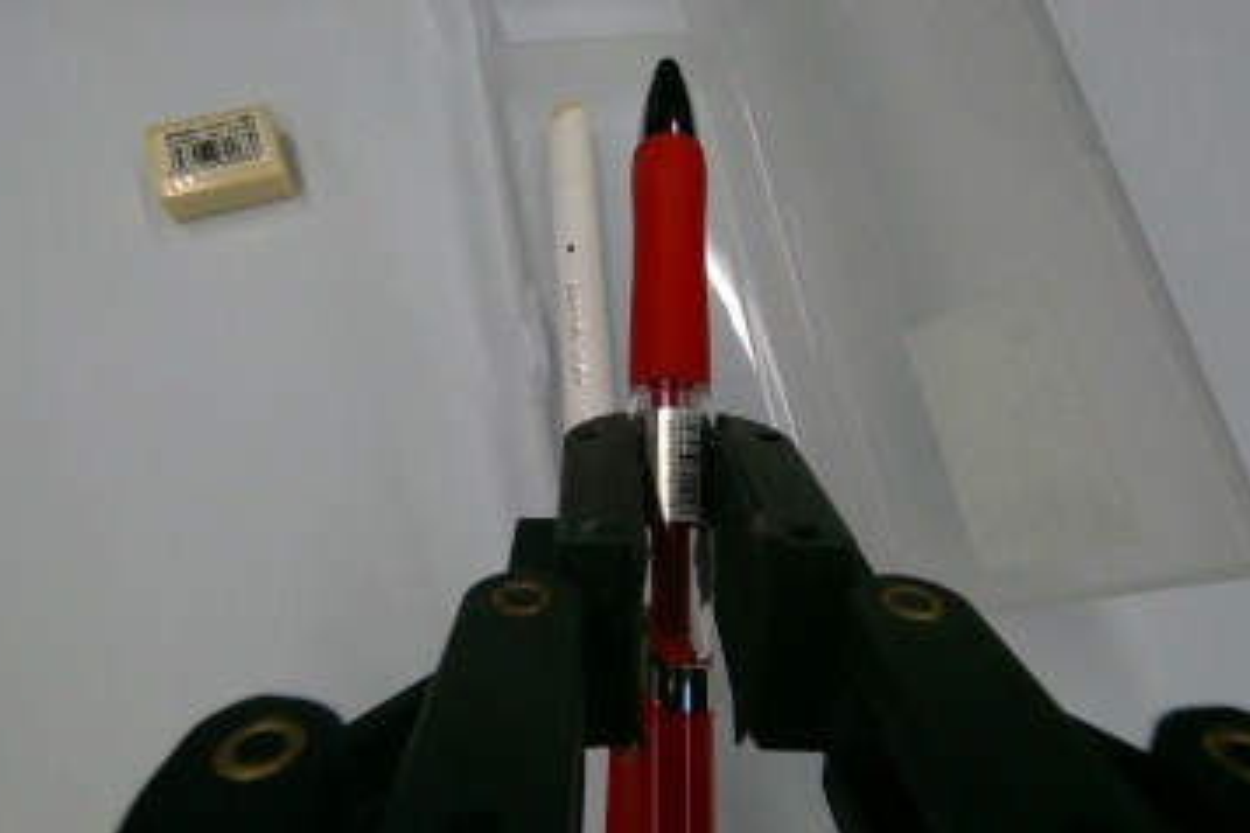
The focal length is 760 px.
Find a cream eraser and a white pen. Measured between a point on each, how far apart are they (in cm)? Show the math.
Cream eraser: pixel (215, 159), depth ≈ 19.6 cm
White pen: pixel (586, 383), depth ≈ 19.4 cm
Offset in the image plane ≈ 11.3 cm
Depth offset = 19.6 - 19.4 = 0.2 cm
Distance = √(offset in the image plane² + depth offset²) = √(11.3² + 0.2²) = 11.3 cm
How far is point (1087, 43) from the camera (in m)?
0.258
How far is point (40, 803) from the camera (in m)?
0.161
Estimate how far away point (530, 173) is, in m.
0.220
